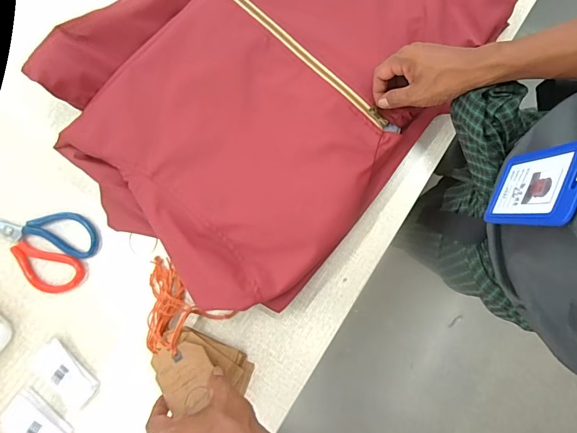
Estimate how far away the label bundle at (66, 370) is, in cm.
47.1
